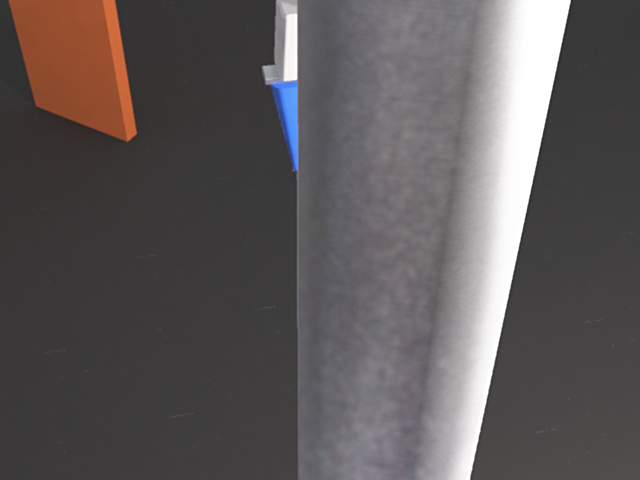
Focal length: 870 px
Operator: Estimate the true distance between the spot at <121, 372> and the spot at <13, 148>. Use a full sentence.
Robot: The segment joining the spot at <121, 372> and the spot at <13, 148> has a length of 77.4 centimetres.
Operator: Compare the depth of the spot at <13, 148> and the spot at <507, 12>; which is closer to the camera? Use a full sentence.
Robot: Of the spot at <13, 148> and the spot at <507, 12>, the camera is closer to the spot at <507, 12>.
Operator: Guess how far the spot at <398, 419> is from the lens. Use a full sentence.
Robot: The spot at <398, 419> is at a depth of 28.9 centimetres.
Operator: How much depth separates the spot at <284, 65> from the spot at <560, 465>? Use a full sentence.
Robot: Relative to the camera, the spot at <560, 465> is deeper than the spot at <284, 65> by 90.5 centimetres.
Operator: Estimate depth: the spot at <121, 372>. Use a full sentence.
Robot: From where the picture was taken, the spot at <121, 372> is about 167.1 centimetres away.
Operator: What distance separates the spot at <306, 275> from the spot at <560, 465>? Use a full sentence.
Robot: The straight-line distance between the spot at <306, 275> and the spot at <560, 465> is 139.6 centimetres.
